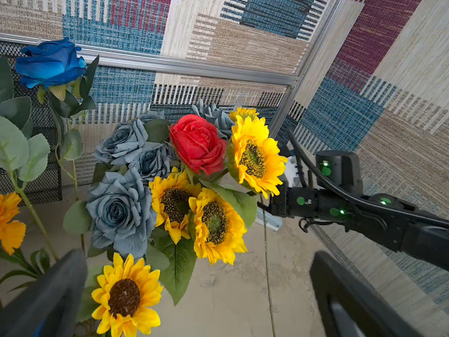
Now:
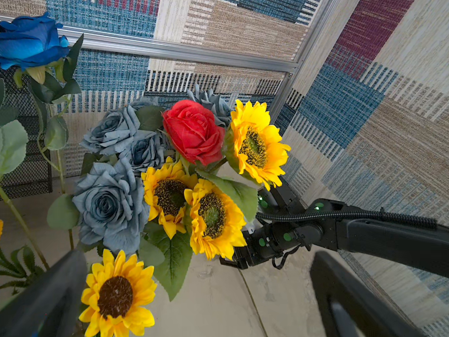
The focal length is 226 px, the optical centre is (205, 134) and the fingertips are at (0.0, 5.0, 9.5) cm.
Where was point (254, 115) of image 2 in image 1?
[253, 129]
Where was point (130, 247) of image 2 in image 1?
[137, 251]
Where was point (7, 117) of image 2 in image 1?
[32, 130]
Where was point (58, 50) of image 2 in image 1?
[77, 70]
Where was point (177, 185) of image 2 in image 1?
[182, 194]
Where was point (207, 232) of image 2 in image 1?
[210, 238]
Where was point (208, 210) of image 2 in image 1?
[211, 218]
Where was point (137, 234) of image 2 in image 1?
[144, 239]
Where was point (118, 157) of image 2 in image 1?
[128, 167]
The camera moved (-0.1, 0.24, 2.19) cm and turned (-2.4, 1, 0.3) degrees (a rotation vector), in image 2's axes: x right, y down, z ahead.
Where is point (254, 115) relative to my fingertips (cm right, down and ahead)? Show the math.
Same point in image 1: (253, 129)
Lens distortion: small
Without the rotation = (253, 129) rotated by (2.4, -1, -0.3) degrees = (249, 119)
Parallax in x = 249 − 254 = -5 px, too small to triangulate
Estimated depth ≈ 24.8 cm
Right of the camera = (x − centre x) × depth ÷ focal length = (254 − 205) × 24.8 ÷ 226 = 5.4 cm
Down from the camera = (y − centre y) × depth ÷ focal length = (115 − 134) × 24.8 ÷ 226 = -2.1 cm
Offset = (right, down, depth) − fingertips = (5.4, -2.1, 24.8) − (0.0, 5.0, 9.5) = (5.4, -7.1, 15.3) cm
Would the fingertips close on that exact spot? no
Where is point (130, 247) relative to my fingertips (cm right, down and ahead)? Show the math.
Same point in image 1: (137, 251)
Lens distortion: small
Without the rotation = (137, 251) rotated by (2.4, -1, -0.3) degrees = (135, 240)
Parallax in y = 240 − 247 = -7 px, too small to triangulate
Estimated depth ≈ 24.7 cm
Right of the camera ≈ -8.3 cm
Down from the camera ≈ 11.5 cm
Offset = (right, down, depth) − fingertips = (-8.3, 11.5, 24.7) − (0.0, 5.0, 9.5) = (-8.3, 6.5, 15.2) cm
Would the fingertips close on that exact spot? no
